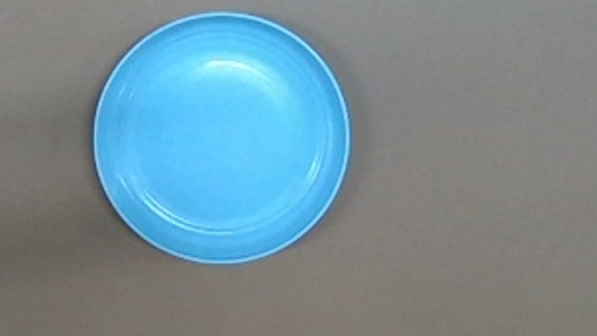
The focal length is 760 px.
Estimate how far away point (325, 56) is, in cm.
60.3
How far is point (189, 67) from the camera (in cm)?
59.9
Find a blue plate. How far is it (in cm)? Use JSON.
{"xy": [222, 136], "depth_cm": 60.8}
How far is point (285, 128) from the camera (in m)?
0.607
